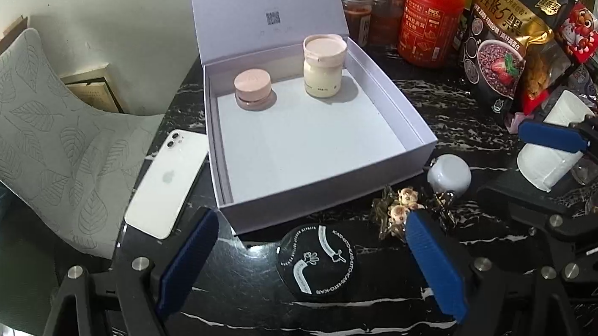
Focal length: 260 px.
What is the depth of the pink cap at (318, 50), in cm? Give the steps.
Real span ≈ 5.6 cm
Endpoints: (303, 50), (346, 50)
Span in pixels = 346 - 303 = 43 px
Distance = focal length · real span / span in pixels = 260 · 5.6 / 43 = 33.9 cm
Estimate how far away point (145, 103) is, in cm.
76.4
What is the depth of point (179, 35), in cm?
58.9
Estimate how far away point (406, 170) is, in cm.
27.0
